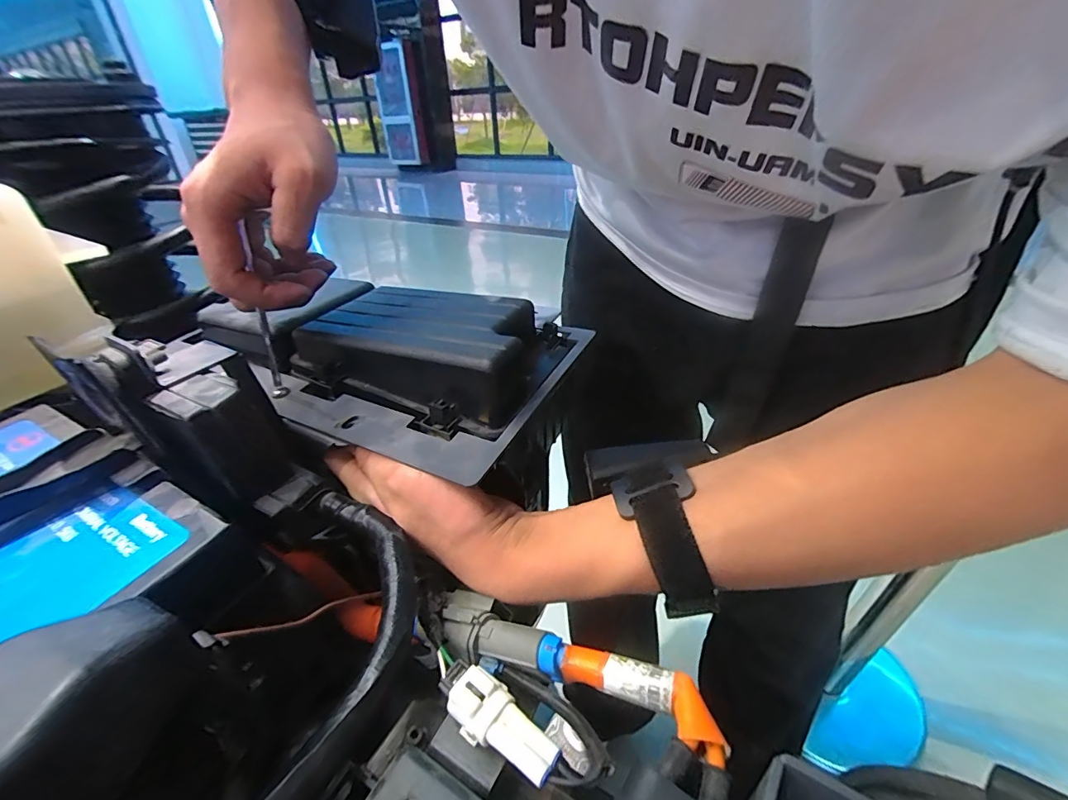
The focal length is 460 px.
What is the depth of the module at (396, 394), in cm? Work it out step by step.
Endpoints: (209, 305), (537, 417)
Real size ≈ 22.5 cm
Size in pixels = sqrt((537 - 209)^2 + (417 - 305)^2) = 347 px
Distance from the camera = focal length * real size / size in pixels = 460 * 22.5 / 347 = 29.8 cm
